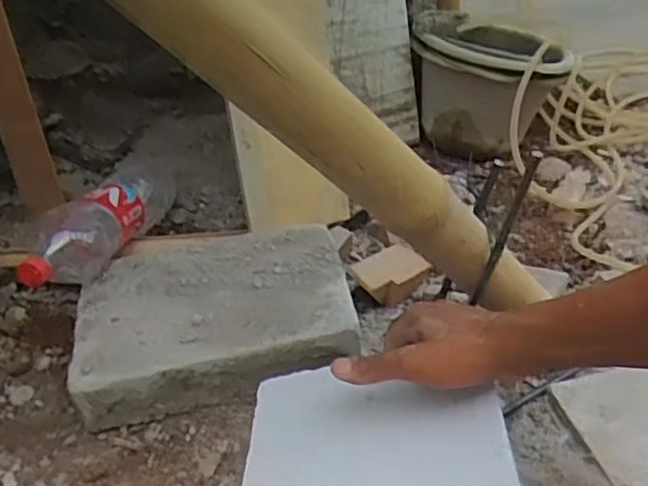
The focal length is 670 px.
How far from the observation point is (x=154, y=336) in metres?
0.74

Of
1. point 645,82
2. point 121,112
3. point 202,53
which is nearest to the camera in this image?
point 202,53

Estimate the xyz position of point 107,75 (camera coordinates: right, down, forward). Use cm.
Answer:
(-33.1, -25.6, 103.7)

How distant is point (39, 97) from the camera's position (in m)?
1.01

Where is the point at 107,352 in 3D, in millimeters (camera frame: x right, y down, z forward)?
(-230, 117, 721)

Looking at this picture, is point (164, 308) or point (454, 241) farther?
point (164, 308)

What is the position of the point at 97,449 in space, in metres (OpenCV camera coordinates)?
(-0.241, 0.219, 0.718)

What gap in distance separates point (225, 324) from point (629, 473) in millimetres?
420

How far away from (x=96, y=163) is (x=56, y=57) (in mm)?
171

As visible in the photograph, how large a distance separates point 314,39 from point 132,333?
0.52 m

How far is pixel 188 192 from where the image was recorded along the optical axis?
102.1 cm

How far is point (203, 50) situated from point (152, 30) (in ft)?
0.10

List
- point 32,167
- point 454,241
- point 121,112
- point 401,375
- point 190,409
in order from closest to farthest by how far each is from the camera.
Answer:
1. point 401,375
2. point 454,241
3. point 190,409
4. point 32,167
5. point 121,112

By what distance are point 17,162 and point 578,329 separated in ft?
2.64

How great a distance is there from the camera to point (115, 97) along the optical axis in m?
1.06

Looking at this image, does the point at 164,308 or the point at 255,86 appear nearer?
the point at 255,86

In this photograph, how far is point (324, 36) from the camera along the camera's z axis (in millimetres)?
1026

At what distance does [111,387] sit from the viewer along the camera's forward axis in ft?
2.27

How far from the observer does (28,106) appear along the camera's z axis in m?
0.91

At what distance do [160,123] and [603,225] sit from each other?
697mm

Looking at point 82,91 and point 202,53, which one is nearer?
point 202,53

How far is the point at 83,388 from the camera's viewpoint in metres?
0.69

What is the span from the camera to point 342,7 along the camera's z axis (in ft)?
3.52
